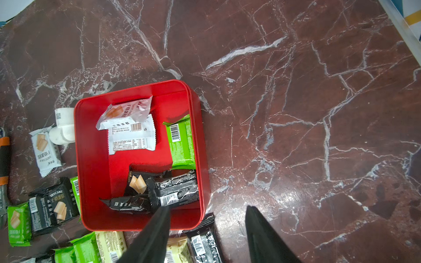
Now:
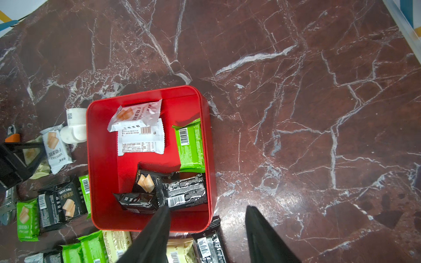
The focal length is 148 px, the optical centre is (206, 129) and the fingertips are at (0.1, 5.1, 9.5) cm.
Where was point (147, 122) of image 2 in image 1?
[137, 119]
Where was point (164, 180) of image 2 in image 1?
[156, 179]
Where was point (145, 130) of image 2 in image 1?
[136, 126]
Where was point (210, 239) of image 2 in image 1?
[204, 237]
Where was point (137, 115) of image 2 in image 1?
[126, 112]
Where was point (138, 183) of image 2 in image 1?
[130, 185]
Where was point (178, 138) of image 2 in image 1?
[169, 135]
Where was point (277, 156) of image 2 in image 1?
[270, 150]
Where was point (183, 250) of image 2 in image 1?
[177, 249]
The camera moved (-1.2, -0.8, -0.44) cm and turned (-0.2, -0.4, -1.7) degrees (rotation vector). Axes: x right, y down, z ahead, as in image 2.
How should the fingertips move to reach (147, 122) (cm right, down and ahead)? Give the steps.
Match in image 1: (137, 119)
Lens distortion: small
With the camera's turn undone = (137, 119) rotated by (0.2, 0.4, 1.7) degrees = (139, 116)
Shift in x = 139 - 147 = -8 px, too small to triangulate
Depth by eye ≈ 22.9 cm
Right of the camera = (x - centre x) * depth / focal length = (147 - 206) * 22.9 / 148 = -9.1 cm
Down from the camera = (y - centre y) * depth / focal length = (122 - 129) * 22.9 / 148 = -1.1 cm
From the fingertips = (right, down, depth) - fingertips = (-9.1, -1.1, 22.9) - (0.1, 5.1, 9.5) = (-9.2, -6.2, 13.4) cm
Would the fingertips close on that exact spot? no
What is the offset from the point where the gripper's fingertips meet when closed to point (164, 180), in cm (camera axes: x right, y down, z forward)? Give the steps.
Match in image 1: (156, 179)
Lens distortion: small
With the camera's turn undone = (156, 179) rotated by (0.2, 0.4, 1.7) degrees = (156, 177)
Shift in x = 156 - 164 = -8 px, too small to triangulate
Depth by eye ≈ 23.7 cm
Right of the camera ≈ -6.7 cm
Down from the camera ≈ 7.7 cm
From the fingertips = (right, down, depth) - fingertips = (-6.7, 7.7, 23.7) - (0.1, 5.1, 9.5) = (-6.8, 2.6, 14.2) cm
Would the fingertips close on that exact spot? no
